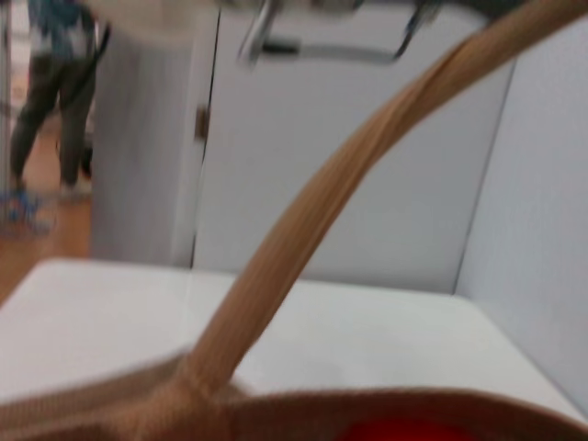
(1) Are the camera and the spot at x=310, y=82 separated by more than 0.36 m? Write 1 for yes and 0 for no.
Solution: 1
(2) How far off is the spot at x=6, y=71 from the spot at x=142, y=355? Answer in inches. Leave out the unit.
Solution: 88.5
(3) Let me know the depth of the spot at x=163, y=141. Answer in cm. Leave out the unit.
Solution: 79.8
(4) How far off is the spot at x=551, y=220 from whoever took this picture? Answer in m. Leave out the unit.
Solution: 0.654
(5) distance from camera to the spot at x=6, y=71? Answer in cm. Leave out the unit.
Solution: 235.4
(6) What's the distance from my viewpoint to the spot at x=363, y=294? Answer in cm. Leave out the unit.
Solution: 77.2
